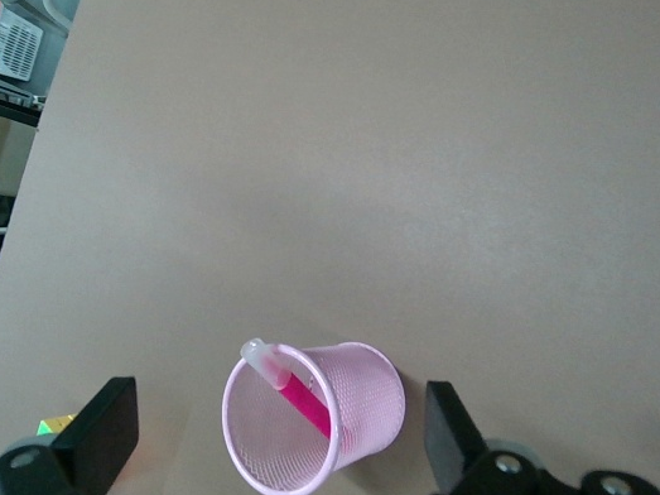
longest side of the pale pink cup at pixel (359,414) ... 128 millimetres
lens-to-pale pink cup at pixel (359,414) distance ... 307 millimetres
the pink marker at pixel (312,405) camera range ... 337 millimetres
